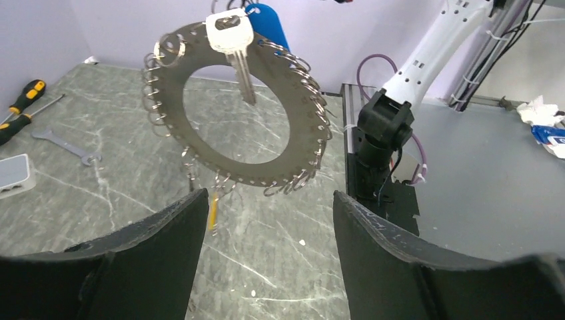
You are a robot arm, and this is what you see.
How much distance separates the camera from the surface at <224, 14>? 0.159 meters
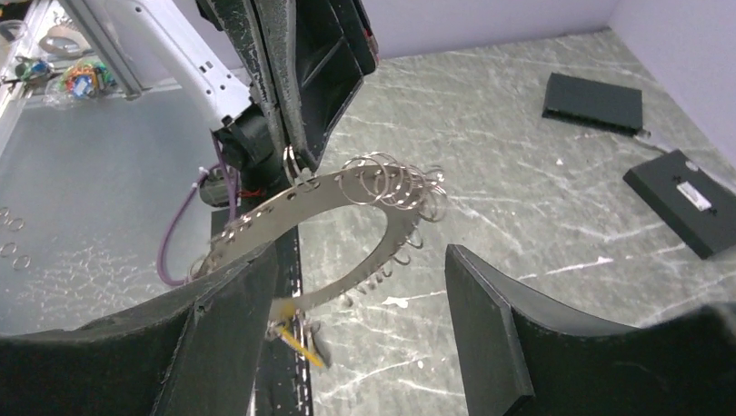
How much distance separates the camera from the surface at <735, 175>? 0.608 meters
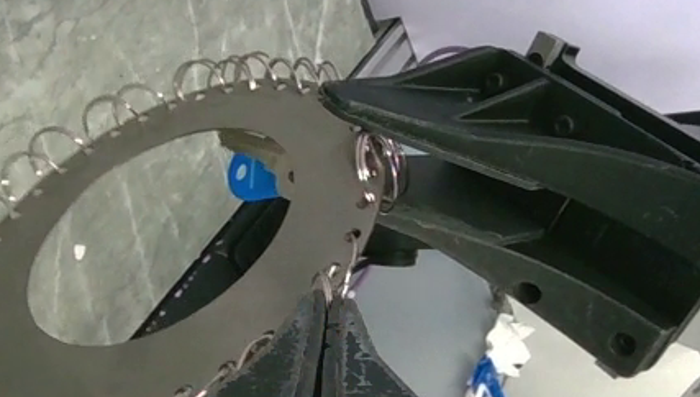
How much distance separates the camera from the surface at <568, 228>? 0.232 meters
